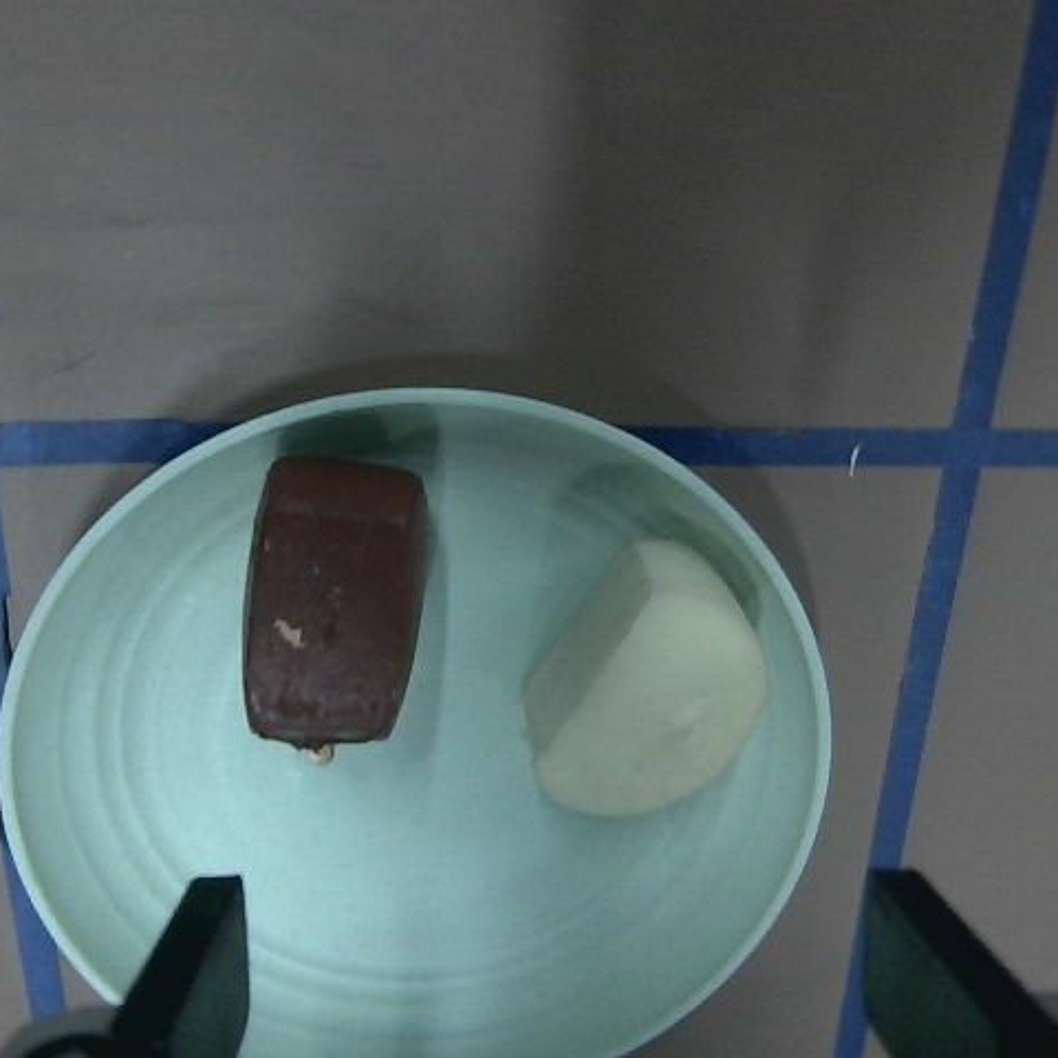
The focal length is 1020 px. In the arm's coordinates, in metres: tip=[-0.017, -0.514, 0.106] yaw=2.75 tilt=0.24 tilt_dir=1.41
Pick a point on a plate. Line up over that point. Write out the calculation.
Plate: at (441, 913)
Where the gripper would land: (494, 627)
Error right in the image ≈ -0.016 m
Error up in the image ≈ -0.085 m
Image right, in the arm's axes = (cos(yaw), sin(yaw)) = (cos(2.75), sin(2.75)) = (-0.924, 0.382)
Image up, in the arm's axes = (-sin(yaw), cos(yaw)) = (-0.382, -0.924)
Move = error right × image right + error up × image up = -0.016 × (-0.924, 0.382) + (-0.085) × (-0.382, -0.924) = (0.047, 0.072) m
Target = tip + move = (-0.017, -0.514) + (0.047, 0.072) = (0.030, -0.442) m
Length of the move = √(0.047² + 0.072²) = 0.086 m
Lined up before moving (within 0.02 m)? 0.086 ≥ 0.02, so no
